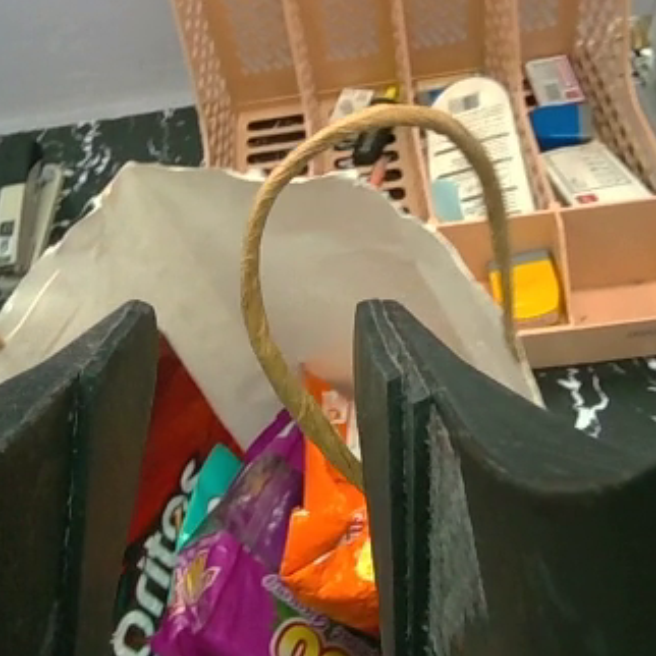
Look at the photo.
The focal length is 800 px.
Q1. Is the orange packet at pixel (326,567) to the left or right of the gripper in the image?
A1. right

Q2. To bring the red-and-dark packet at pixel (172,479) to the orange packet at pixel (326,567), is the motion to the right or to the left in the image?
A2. right

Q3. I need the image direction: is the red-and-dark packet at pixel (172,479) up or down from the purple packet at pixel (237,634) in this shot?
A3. up

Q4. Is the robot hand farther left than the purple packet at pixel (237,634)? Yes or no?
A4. no

